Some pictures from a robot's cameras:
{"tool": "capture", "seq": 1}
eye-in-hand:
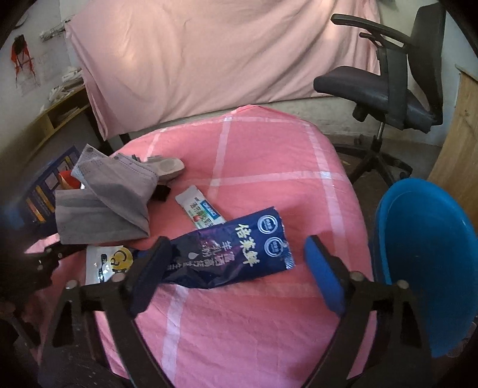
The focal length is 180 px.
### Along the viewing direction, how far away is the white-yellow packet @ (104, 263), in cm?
10

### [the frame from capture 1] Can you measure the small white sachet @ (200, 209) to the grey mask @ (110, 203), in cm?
8

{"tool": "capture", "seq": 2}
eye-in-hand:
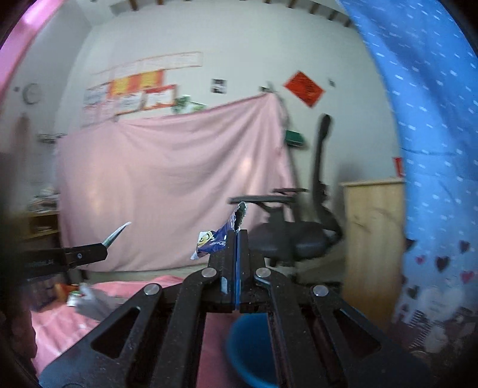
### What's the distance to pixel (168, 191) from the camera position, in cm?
121

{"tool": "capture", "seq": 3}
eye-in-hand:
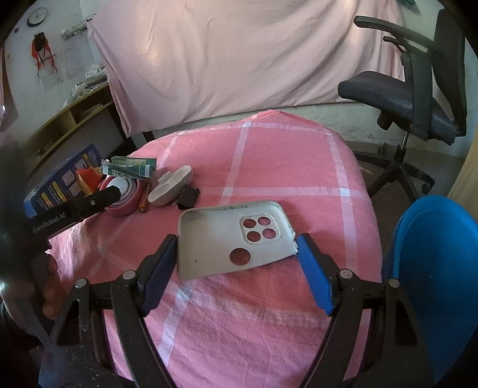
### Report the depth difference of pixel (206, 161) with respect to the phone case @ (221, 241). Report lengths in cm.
9

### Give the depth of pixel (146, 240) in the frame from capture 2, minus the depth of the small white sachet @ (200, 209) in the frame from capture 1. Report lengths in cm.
101

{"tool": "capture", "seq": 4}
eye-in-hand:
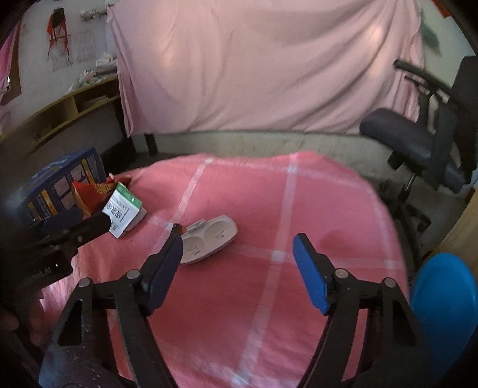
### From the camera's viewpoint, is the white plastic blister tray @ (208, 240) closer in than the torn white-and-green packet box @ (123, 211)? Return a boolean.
True

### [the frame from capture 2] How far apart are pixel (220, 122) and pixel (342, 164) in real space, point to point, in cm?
112

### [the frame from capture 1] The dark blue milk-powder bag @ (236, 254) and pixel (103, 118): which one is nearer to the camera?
dark blue milk-powder bag @ (236, 254)

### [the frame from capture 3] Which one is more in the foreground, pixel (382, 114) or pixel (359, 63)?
pixel (382, 114)

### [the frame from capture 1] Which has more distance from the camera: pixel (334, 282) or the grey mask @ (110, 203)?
grey mask @ (110, 203)

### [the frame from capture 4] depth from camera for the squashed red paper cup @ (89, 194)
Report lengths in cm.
17

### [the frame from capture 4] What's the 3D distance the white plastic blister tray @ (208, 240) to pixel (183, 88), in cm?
109

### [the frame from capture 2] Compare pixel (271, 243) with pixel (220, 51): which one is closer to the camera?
pixel (271, 243)

